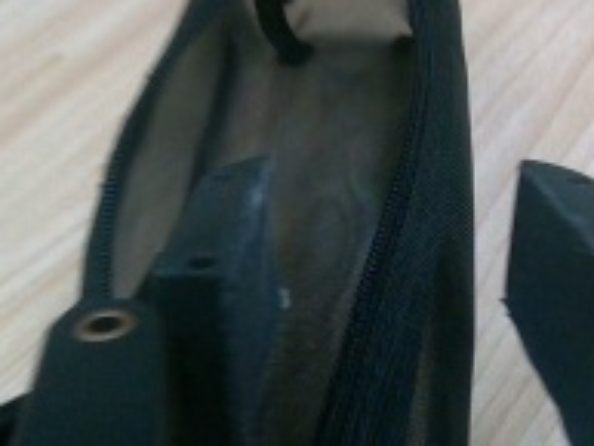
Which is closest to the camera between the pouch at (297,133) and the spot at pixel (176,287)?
spot at pixel (176,287)
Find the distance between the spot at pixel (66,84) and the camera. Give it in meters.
0.25
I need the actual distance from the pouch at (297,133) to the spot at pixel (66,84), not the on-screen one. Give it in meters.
0.09
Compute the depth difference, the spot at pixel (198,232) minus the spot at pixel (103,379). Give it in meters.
0.02
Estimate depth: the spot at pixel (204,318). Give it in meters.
0.08
